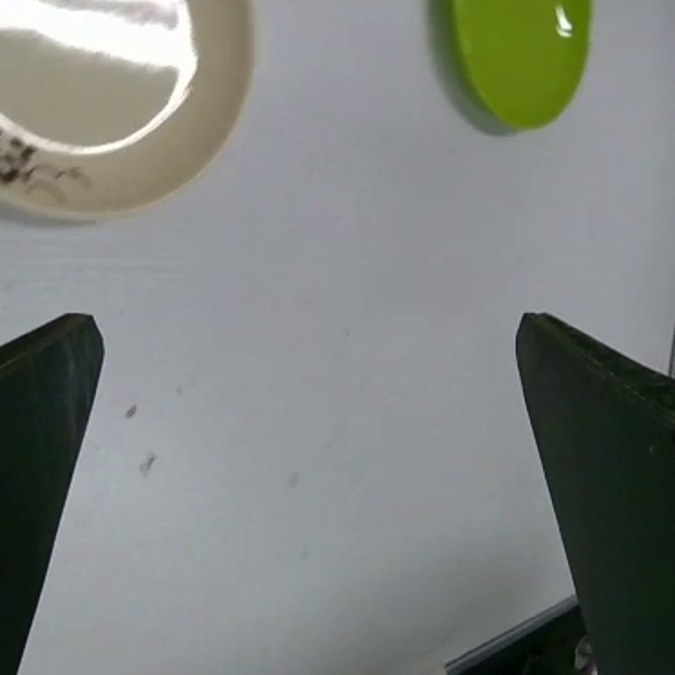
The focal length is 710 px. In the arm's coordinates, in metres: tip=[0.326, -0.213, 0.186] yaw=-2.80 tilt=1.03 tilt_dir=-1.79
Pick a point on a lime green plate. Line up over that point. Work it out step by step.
Lime green plate: pixel (522, 4)
Where the gripper would land: (33, 271)
Error right in the picture ~ 0.307 m
Error up in the picture ~ 0.152 m
Picture right, in the arm's axes = (cos(yaw), sin(yaw)) = (cos(-2.80), sin(-2.80)) = (-0.942, -0.335)
Picture up, in the arm's axes = (-sin(yaw), cos(yaw)) = (0.335, -0.942)
Move = error right * picture right + error up * picture up = 0.307 * (-0.942, -0.335) + 0.152 * (0.335, -0.942) = (-0.238, -0.246) m
Target = tip + move = (0.326, -0.213) + (-0.238, -0.246) = (0.088, -0.459) m
Length of the move = sqrt((-0.238)**2 + (-0.246)**2) = 0.342 m
Lined up to begin with (within 0.02 m)? 0.342 >= 0.02, so no
